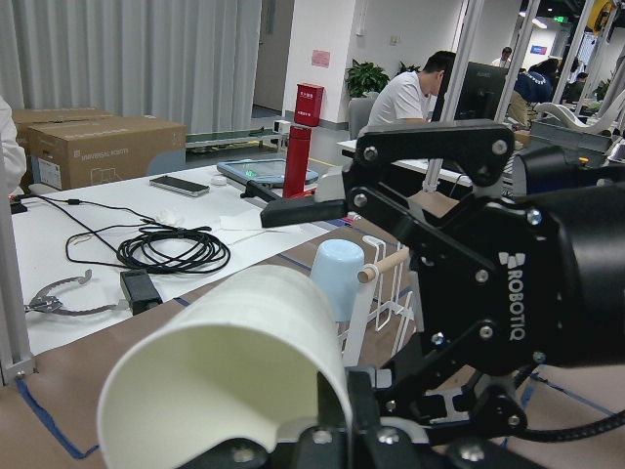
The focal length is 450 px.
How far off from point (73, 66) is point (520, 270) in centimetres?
376.2

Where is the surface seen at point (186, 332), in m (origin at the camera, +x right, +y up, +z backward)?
(-0.051, -0.038, -0.178)

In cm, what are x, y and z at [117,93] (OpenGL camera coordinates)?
(-155.6, 112.9, -357.1)

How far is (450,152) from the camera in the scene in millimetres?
172

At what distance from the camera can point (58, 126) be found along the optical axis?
2.735 meters

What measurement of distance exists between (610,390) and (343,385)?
0.669 m

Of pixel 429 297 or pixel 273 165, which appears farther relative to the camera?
pixel 273 165

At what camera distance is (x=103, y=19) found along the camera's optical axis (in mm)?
3294

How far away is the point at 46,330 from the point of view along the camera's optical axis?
2.257ft

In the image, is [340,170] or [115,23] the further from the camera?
[115,23]

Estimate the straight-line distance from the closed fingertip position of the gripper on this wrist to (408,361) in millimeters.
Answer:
54

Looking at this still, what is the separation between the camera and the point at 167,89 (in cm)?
391.3

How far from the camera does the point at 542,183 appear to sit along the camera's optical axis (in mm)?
228

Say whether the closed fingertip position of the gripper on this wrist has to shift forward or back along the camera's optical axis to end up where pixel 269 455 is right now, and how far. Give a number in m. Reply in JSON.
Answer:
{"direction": "back", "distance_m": 0.050}

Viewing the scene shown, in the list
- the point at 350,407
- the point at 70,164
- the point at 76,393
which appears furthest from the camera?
the point at 70,164

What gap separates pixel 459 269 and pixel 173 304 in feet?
1.845

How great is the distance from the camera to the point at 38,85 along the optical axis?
3092 mm

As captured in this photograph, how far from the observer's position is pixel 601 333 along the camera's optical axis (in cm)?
15.9

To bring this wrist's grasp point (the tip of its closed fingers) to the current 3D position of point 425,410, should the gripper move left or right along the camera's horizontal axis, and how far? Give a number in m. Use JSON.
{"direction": "right", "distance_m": 0.039}

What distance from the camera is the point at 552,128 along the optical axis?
7.311ft

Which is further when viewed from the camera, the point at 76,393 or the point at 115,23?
the point at 115,23

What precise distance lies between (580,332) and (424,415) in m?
0.083

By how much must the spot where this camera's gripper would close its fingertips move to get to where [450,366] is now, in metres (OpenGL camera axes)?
(0.045, 0.002, -0.031)

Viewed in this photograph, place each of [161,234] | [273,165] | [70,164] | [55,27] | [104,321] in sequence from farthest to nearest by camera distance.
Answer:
[55,27]
[70,164]
[273,165]
[161,234]
[104,321]

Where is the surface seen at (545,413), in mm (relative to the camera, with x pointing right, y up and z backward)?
(294, -226, -576)

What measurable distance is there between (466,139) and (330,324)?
8.7 cm

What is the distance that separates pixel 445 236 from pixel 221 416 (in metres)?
0.112
